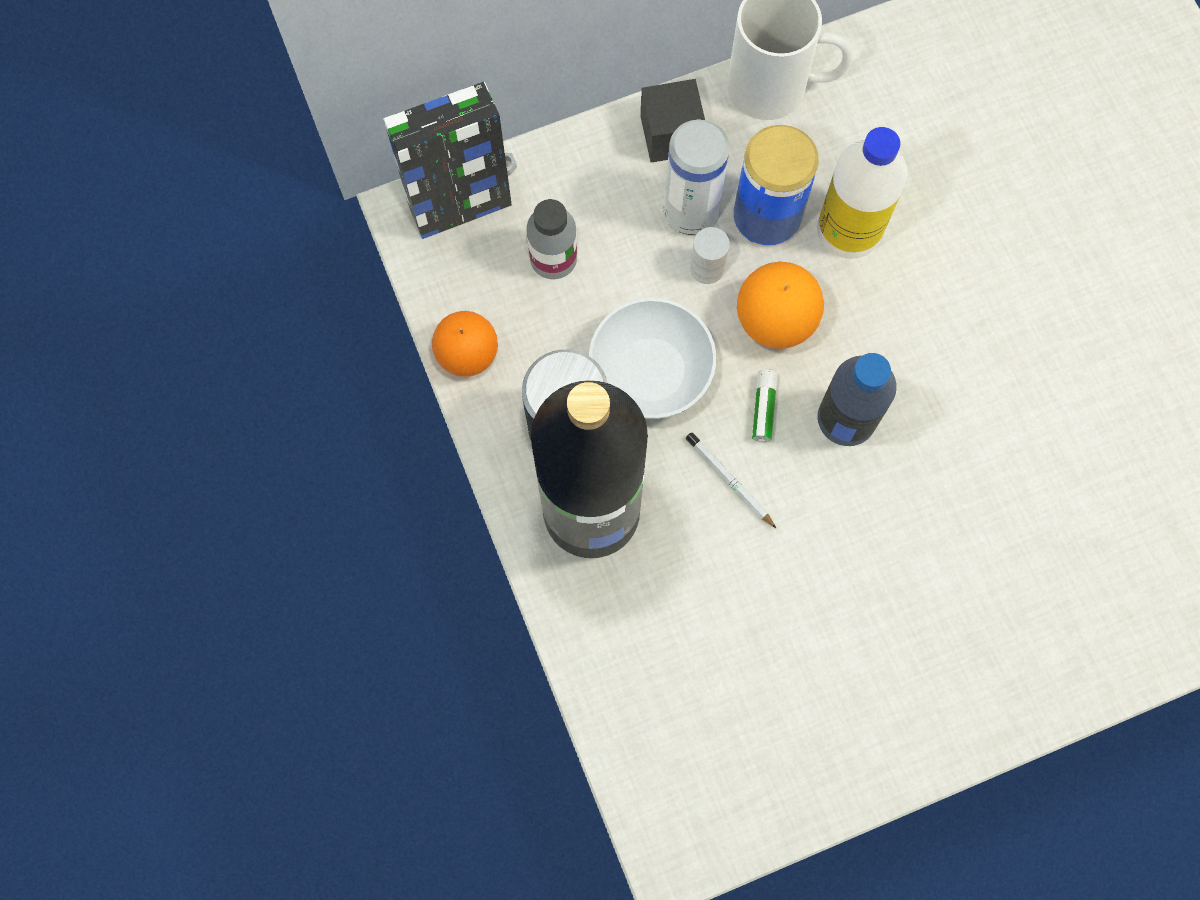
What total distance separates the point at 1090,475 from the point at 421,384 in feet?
3.28

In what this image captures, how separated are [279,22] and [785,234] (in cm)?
69.2

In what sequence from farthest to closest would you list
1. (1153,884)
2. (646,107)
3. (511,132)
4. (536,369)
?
(511,132)
(1153,884)
(646,107)
(536,369)

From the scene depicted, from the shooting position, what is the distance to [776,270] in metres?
1.29

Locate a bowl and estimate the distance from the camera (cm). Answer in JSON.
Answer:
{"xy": [656, 355], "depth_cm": 133.3}

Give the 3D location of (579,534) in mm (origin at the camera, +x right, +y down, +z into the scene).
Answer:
(-17, 71, 1196)

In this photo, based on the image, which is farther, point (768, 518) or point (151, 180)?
point (151, 180)

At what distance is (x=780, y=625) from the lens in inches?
49.79

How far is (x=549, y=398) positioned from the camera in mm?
1074

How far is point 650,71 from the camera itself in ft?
6.86

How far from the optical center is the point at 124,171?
210.2 centimetres

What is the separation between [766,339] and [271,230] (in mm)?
1025

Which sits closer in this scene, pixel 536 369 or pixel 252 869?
pixel 536 369

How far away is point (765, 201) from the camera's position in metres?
1.28

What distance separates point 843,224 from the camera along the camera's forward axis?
130.5 cm

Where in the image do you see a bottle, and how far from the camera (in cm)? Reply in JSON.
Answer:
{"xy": [857, 399], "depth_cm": 121.4}

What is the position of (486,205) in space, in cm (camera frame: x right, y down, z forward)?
(-10.8, -23.3, 136.0)

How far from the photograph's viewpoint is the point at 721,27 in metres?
2.06

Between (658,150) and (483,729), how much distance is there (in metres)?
0.85
